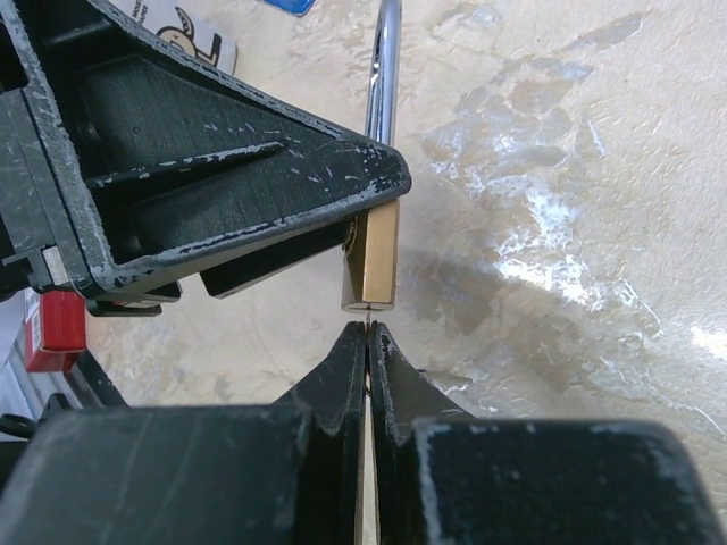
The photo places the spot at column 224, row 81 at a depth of 0.116 metres.
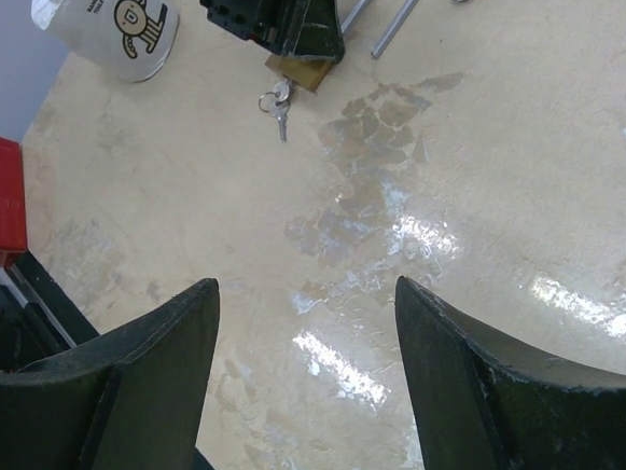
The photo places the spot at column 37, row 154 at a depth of 0.578 metres.
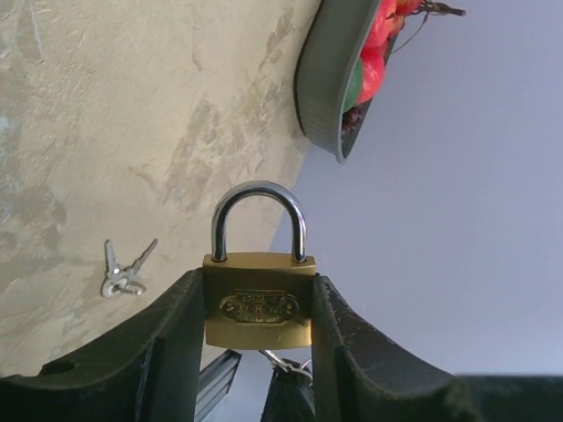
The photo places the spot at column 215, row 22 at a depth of 0.276 metres.
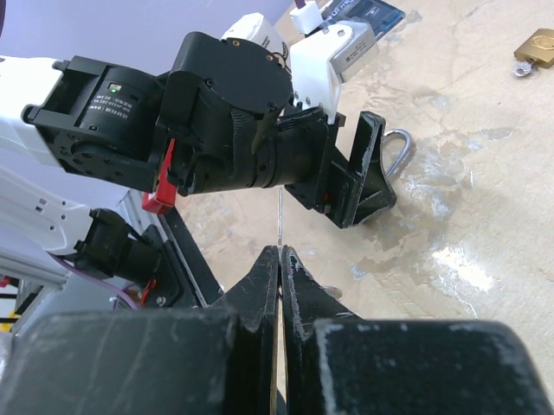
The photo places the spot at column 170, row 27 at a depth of 0.662 metres.
